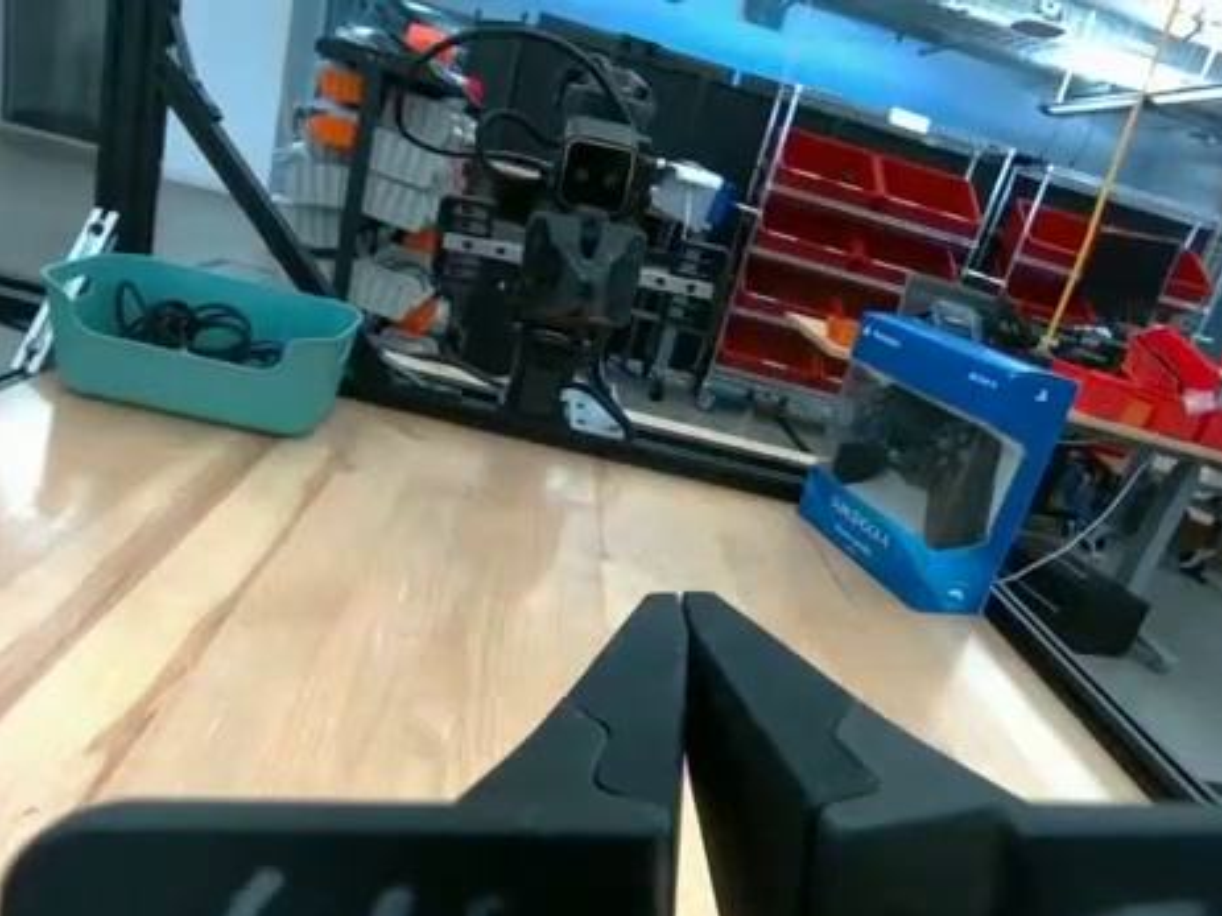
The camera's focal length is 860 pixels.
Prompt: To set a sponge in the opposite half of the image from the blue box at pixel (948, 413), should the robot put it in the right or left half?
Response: left

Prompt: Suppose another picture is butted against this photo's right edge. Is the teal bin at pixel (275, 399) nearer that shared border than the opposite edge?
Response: no

